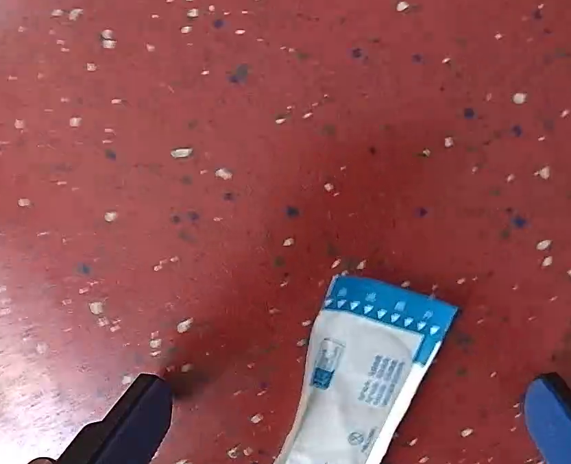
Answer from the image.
Question: Where along the depth axis is the spot at column 266, row 380, counting from the camera? I need it in cm. Just the number.
Answer: 11.9

Question: Can you tell how far the spot at column 315, row 190 is from the camera? I need it in cm. Just the number.
Answer: 11.0

Question: Give me the depth of the spot at column 40, row 218. I need it in cm. Just the number.
Answer: 12.6

Question: What's the z-distance of the spot at column 223, row 347 from the camera? I need it in cm. Just the number.
Answer: 12.0

Question: distance from camera to the spot at column 301, row 240? I need it in cm. Just the number.
Answer: 11.3

